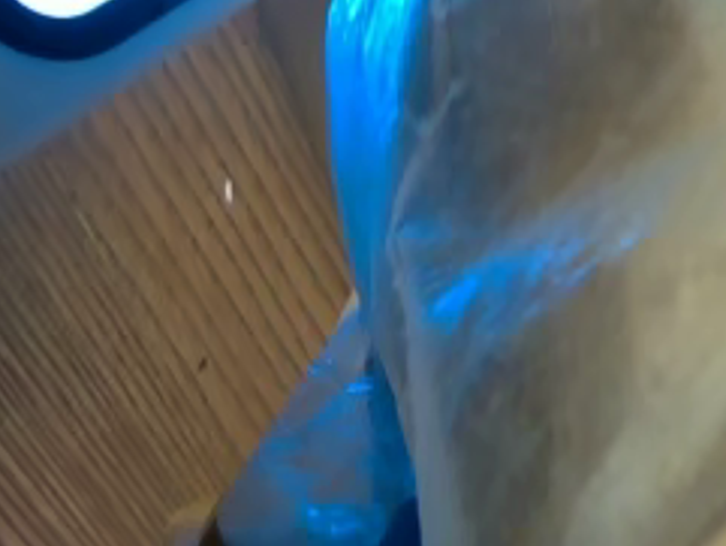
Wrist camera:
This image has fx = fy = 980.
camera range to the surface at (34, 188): 9.0 in
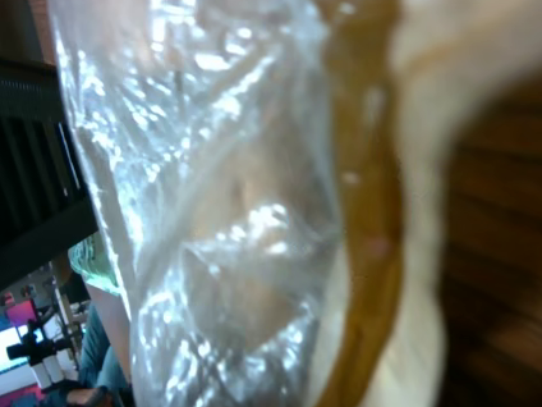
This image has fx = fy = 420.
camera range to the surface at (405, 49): 2.4 in
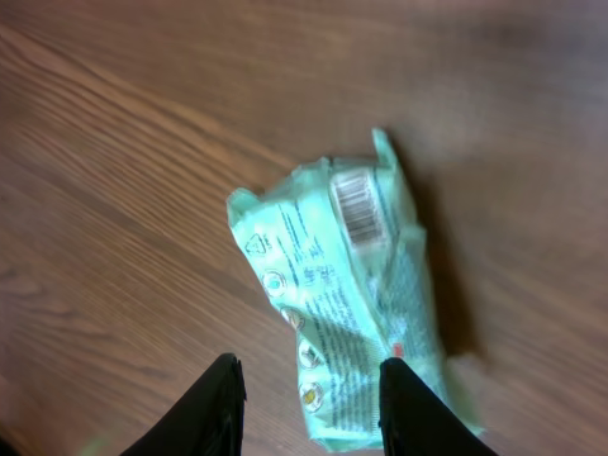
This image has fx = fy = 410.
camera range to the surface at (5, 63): 9.6 in
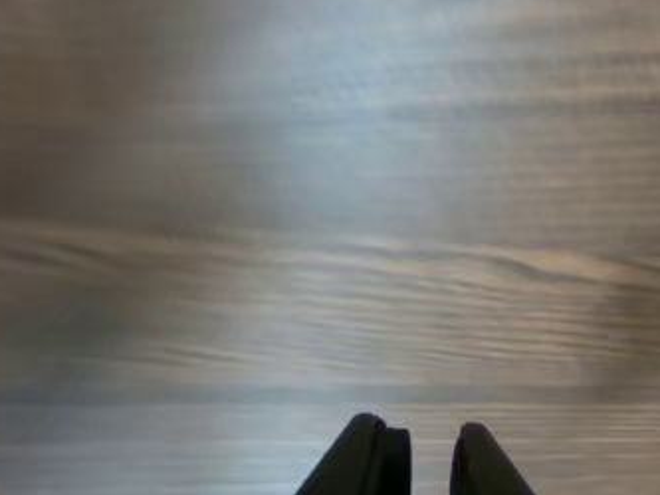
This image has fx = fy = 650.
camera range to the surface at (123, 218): 11.1 in
